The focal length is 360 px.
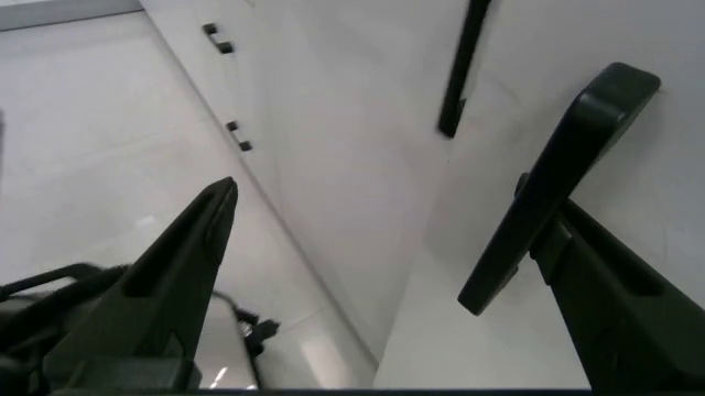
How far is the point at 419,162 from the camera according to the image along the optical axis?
0.868ft

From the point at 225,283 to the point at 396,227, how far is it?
0.559 metres

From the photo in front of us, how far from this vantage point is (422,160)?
0.261m

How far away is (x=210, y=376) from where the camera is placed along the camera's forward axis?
0.452 metres

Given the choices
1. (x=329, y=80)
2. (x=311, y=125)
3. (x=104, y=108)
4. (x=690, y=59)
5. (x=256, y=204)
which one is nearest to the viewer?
(x=690, y=59)

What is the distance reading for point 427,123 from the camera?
238 millimetres

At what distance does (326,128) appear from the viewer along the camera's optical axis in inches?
15.88

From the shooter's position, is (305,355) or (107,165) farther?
(107,165)

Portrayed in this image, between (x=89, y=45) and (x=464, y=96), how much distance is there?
1.743m

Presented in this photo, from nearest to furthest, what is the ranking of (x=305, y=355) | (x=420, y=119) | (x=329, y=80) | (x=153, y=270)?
(x=153, y=270) < (x=420, y=119) < (x=329, y=80) < (x=305, y=355)

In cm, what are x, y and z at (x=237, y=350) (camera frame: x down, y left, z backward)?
(19.6, 14.7, -47.1)

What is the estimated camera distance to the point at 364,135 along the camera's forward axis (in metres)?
0.328

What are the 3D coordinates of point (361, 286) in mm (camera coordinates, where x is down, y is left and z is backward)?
(122, -19, -516)

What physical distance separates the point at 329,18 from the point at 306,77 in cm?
10.8

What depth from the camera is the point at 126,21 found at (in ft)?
4.892

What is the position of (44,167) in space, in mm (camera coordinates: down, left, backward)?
(-103, 874, -1017)

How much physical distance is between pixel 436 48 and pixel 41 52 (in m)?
1.809

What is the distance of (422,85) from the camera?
228 mm

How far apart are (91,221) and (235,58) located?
1.907ft

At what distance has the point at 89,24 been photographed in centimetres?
150.3

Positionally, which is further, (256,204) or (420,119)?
(256,204)

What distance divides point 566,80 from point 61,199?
3.817 ft
